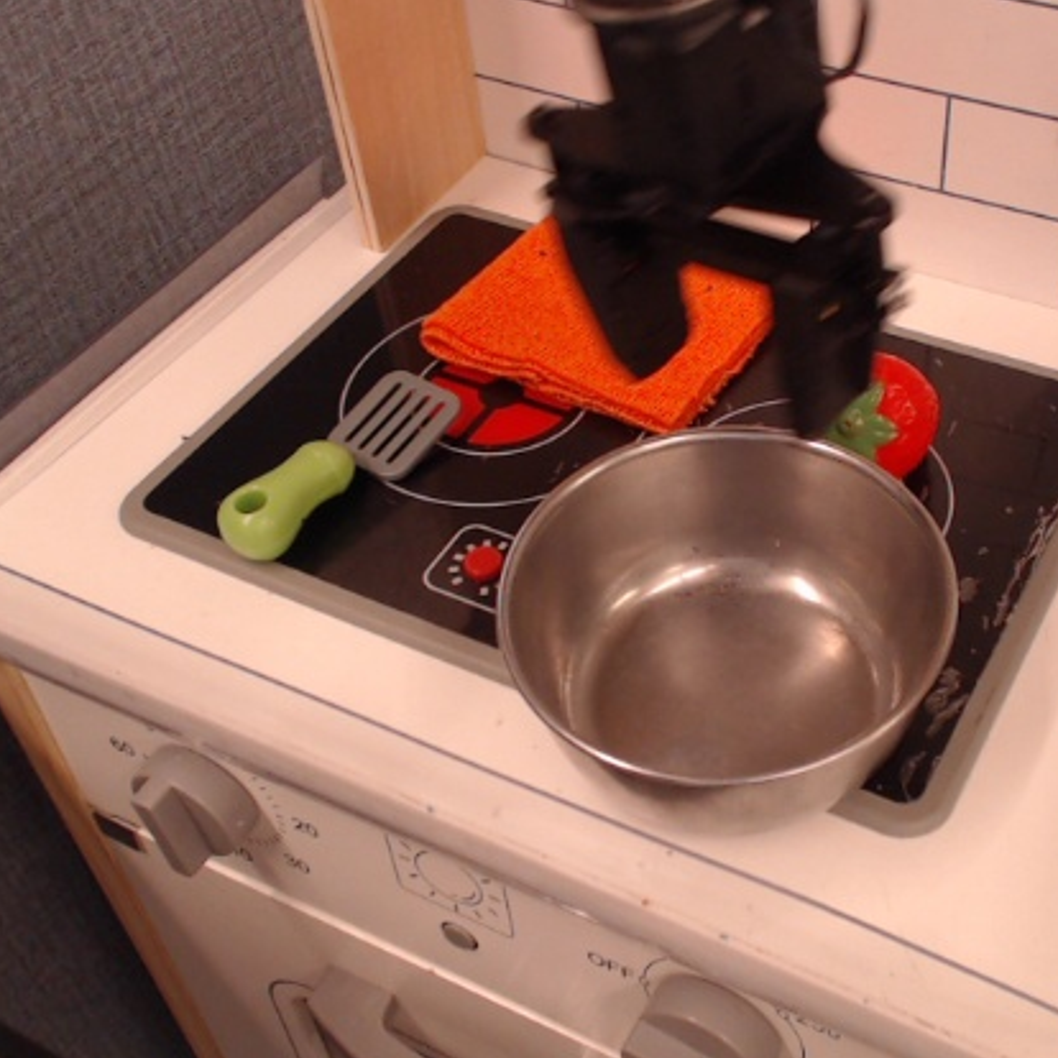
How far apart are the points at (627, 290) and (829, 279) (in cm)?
7.1
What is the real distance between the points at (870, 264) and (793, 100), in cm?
4.5
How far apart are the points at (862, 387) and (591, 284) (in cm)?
7.2
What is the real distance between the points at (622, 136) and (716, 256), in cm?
3.6
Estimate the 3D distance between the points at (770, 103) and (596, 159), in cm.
4.4
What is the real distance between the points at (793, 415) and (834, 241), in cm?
4.7
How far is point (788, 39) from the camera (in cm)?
34.4
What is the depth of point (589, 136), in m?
0.370
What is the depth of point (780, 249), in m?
0.355
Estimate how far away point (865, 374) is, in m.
0.379
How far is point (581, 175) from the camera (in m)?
0.379
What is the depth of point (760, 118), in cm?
34.5
